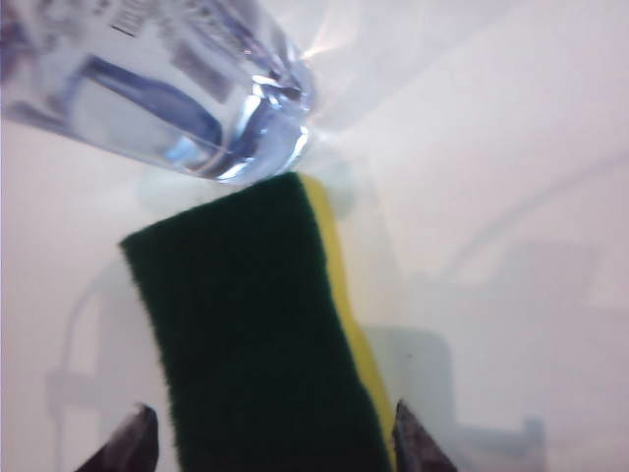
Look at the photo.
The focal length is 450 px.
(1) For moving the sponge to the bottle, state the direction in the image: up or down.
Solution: up
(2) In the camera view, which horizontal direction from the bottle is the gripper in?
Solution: right
